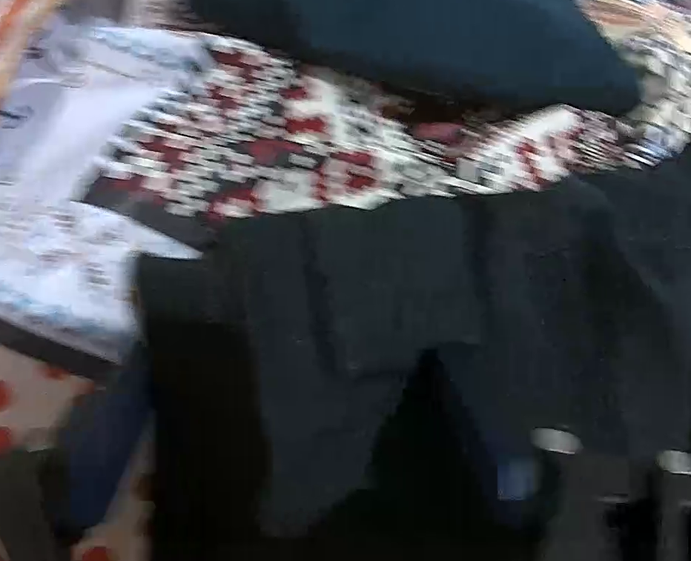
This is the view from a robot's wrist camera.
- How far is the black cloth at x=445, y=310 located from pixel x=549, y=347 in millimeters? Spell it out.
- Thirty-two millimetres
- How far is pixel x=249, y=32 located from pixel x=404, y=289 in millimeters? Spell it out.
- One hundred fifteen millimetres
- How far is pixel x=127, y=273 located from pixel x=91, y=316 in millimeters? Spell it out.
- Fifteen millimetres
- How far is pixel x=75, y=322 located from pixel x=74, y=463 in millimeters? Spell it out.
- Fifty-one millimetres
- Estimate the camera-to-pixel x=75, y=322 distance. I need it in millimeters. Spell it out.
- One hundred four millimetres
